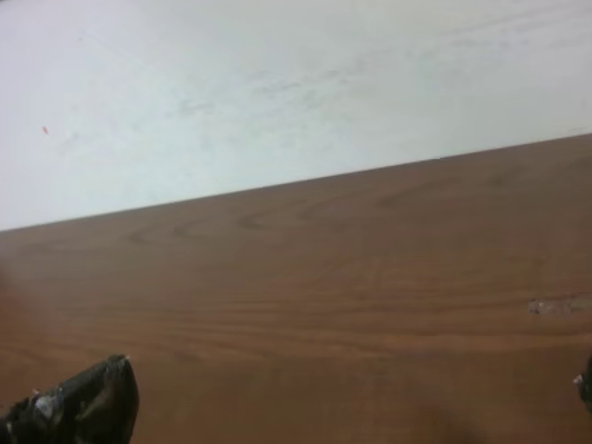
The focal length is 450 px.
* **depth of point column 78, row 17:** 67.1 cm.
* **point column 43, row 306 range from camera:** 59.9 cm.
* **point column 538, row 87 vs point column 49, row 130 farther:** Point column 49, row 130.
